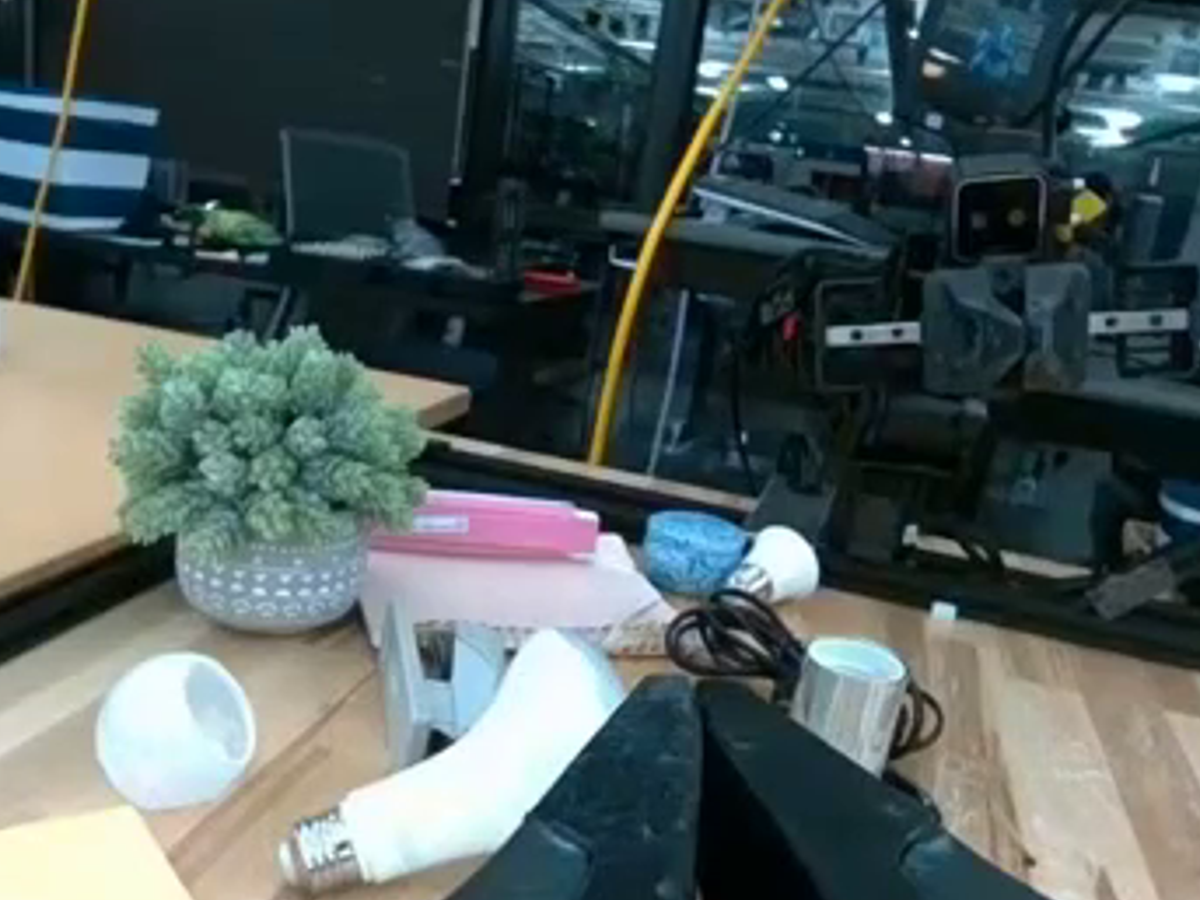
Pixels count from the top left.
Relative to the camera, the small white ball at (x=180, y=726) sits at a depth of 41 centimetres.
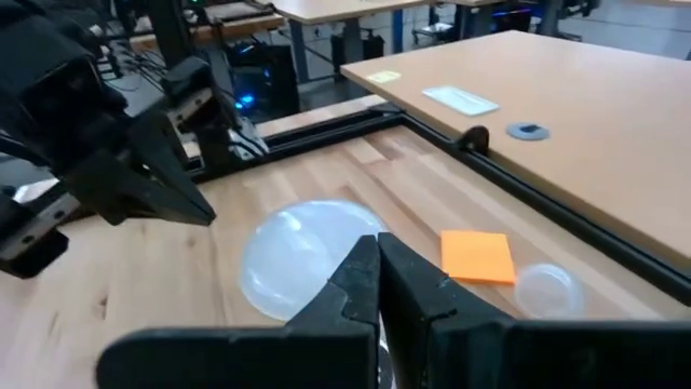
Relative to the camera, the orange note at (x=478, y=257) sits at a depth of 40 centimetres.
